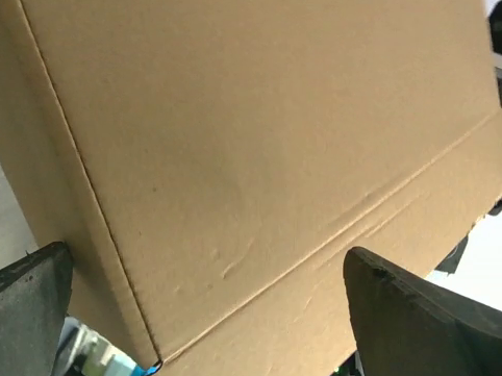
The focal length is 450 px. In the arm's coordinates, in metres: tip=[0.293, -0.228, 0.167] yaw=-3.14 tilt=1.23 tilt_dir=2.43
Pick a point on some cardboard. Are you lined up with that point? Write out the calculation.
Cardboard: pixel (231, 88)
Going straight down, the gripper lands at: (206, 244)
Error right in the picture ≈ 0.048 m
Error up in the picture ≈ 0.009 m
Picture right, in the arm's axes = (cos(yaw), sin(yaw)) = (cos(-3.14), sin(-3.14)) = (-1.000, -0.002)
Picture up, in the arm's axes = (-sin(yaw), cos(yaw)) = (0.002, -1.000)
Move = error right * picture right + error up * picture up = 0.048 * (-1.000, -0.002) + 0.009 * (0.002, -1.000) = (-0.048, -0.009) m
Goal = tip + move = (0.293, -0.228) + (-0.048, -0.009) = (0.245, -0.237) m
Distance to move = sqrt((-0.048)^2 + (-0.009)^2) = 0.049 m
Lined up (within 0.02 m)? 0.049 >= 0.02, so no
